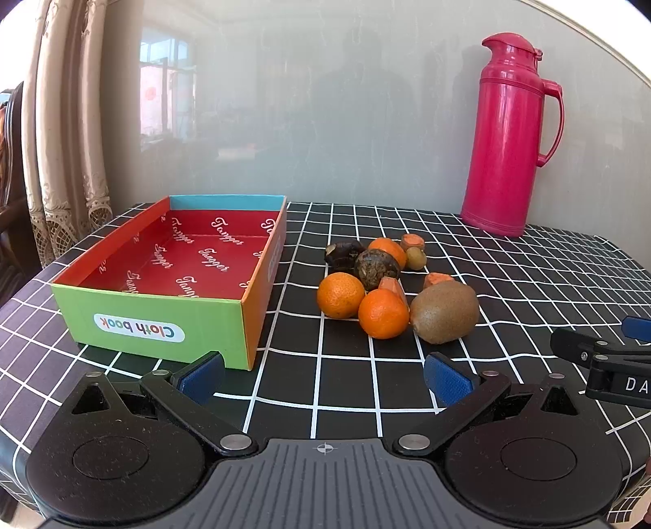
Kindly provide the distance between the surface at 180,361 and the surface at 199,46. (Unit: millimeters) A rough figure will do. Return JSON. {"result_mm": 590}
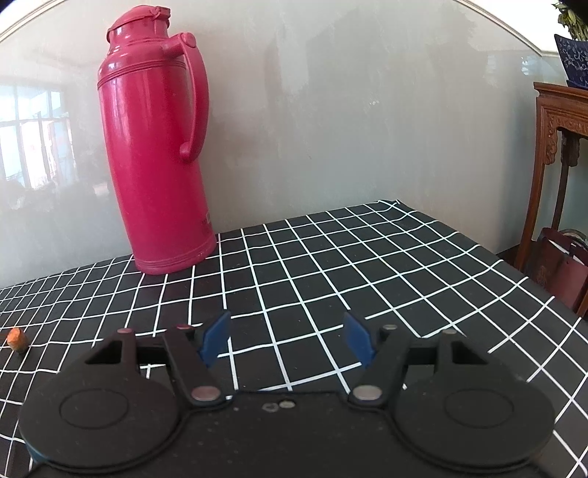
Kindly provide the distance between the surface at 390,60 and the surface at 418,102. (Unit: millimeters) A rough figure will do. Return JSON. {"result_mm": 107}
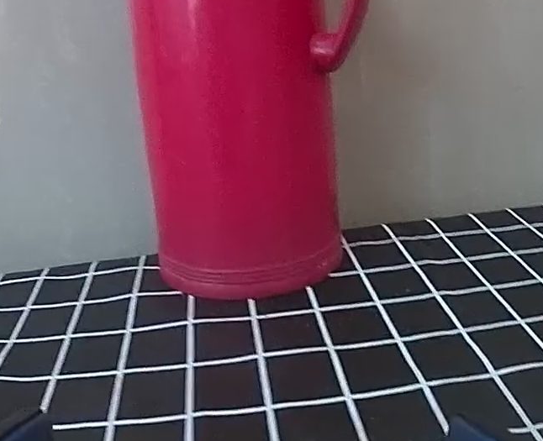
Kindly provide the distance between the surface at 460,58 and the surface at 57,99. (Unit: millimeters) A rough figure will do. Return JSON. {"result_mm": 330}
